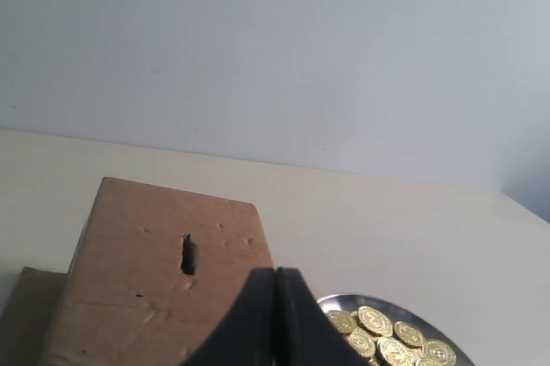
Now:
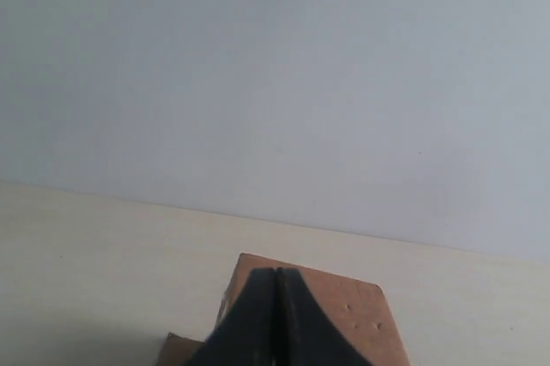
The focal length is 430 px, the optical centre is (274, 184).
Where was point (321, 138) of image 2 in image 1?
[199, 56]
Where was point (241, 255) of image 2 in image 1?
[104, 179]
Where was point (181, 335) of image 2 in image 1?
[40, 269]
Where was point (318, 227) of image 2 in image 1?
[200, 152]
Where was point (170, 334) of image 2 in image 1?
[26, 268]
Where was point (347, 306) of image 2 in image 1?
[219, 225]
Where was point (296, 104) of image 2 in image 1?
[170, 15]
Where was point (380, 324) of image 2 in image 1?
[250, 239]
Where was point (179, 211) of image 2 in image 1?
[36, 135]
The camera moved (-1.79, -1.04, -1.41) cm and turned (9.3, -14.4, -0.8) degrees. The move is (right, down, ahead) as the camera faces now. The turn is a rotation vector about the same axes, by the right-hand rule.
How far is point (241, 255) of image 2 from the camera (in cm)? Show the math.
Same point in image 1: (104, 179)
Lens distortion: small
Without the rotation = (104, 179) rotated by (-9.3, 14.4, 0.8) degrees = (219, 246)
Parallax in x = 219 - 241 = -22 px
Pixels from centre = 219 - 274 = -55 px
Depth = (focal length × move right - pixels from centre × move ahead) / parallax = (430 × (-1.79) - (-55) × (-1.41)) / (-22) = (-769.7 - 77.55) / (-22) = -847.25 / (-22) = 38.5 cm
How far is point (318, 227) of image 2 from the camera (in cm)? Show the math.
Same point in image 1: (200, 152)
Lens distortion: small
Without the rotation = (200, 152) rotated by (-9.3, 14.4, 0.8) degrees = (309, 222)
Parallax in x = 309 - 318 = -9 px, too small to triangulate
Depth ≈ 75.0 cm
